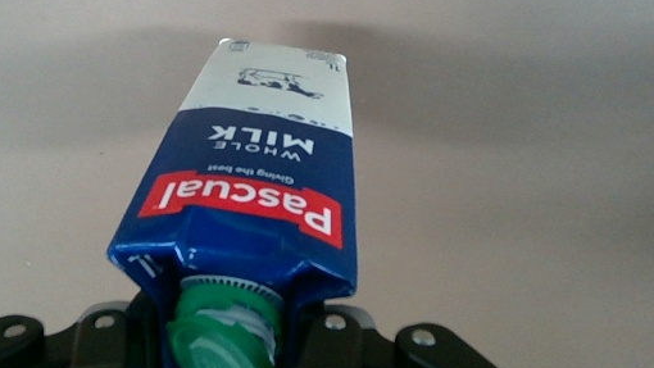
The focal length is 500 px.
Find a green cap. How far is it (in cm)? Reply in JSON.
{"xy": [222, 357], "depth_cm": 11.1}
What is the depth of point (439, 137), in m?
0.43
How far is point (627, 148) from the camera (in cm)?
43.0
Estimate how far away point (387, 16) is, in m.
0.40
